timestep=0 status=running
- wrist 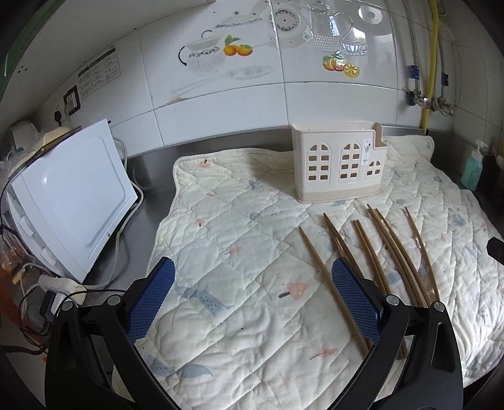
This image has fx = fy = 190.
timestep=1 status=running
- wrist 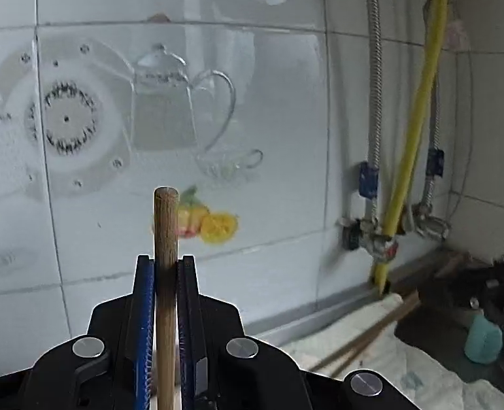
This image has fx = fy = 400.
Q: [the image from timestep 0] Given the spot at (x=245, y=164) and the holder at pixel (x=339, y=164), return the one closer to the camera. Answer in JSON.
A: {"result": "holder at pixel (x=339, y=164)"}
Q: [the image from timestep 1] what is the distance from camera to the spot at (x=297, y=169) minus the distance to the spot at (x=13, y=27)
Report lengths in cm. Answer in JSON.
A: {"result_cm": 20.3}
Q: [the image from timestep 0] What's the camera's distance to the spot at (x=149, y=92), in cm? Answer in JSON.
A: {"result_cm": 38.1}
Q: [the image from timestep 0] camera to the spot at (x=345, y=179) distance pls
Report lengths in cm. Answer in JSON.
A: {"result_cm": 33.6}
